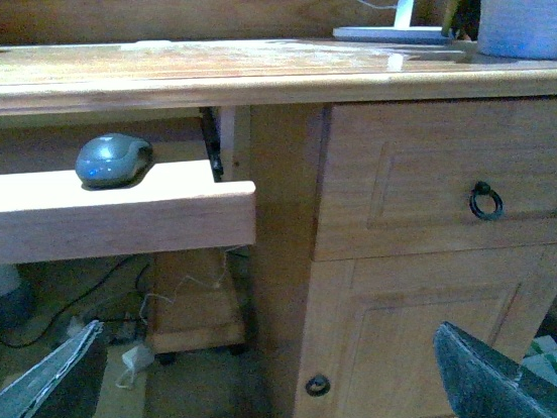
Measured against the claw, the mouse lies left.
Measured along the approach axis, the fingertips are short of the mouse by 0.237 m.
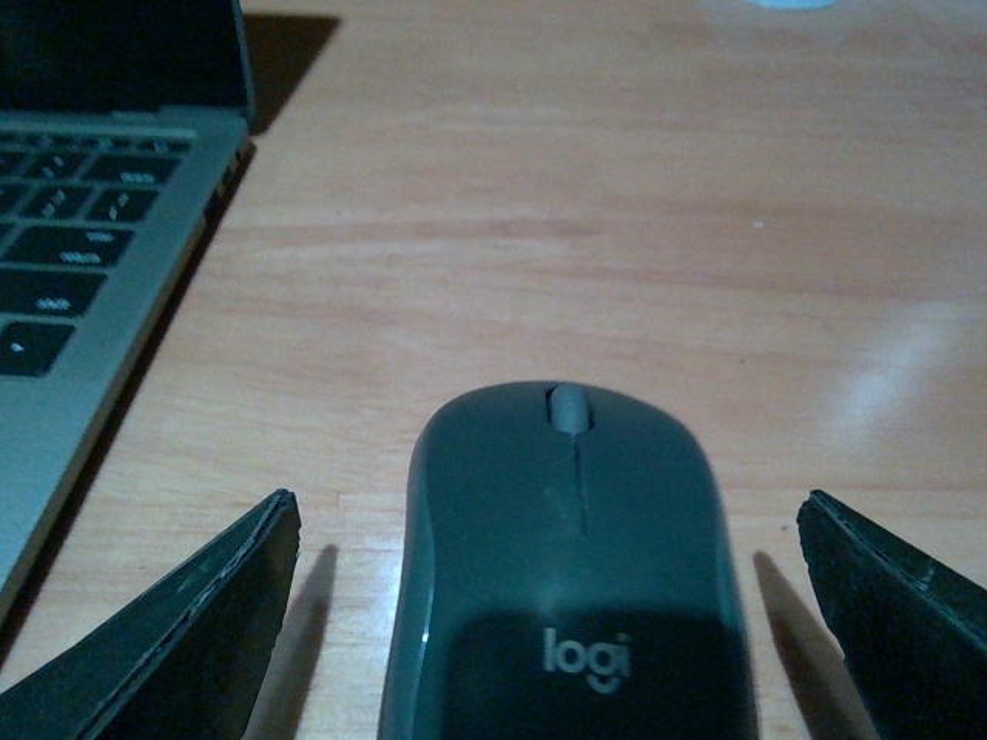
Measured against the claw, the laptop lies left.
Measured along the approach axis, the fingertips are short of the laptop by 0.062 m.
